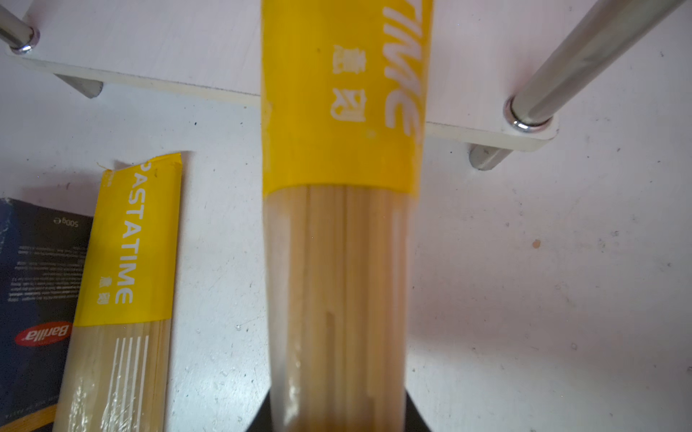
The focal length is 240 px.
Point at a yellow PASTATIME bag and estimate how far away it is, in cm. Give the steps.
Pixel: (126, 293)
Edges: (122, 323), (133, 166)
Size in the image = sqrt((133 - 122)^2 + (323 - 166)^2) = 157 px
Real size ≈ 13.6 cm
Distance = focal length * real size / size in the image = 240 * 13.6 / 157 = 20.8 cm
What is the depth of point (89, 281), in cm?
21.4
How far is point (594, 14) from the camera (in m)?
0.11
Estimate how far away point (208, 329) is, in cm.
22.0
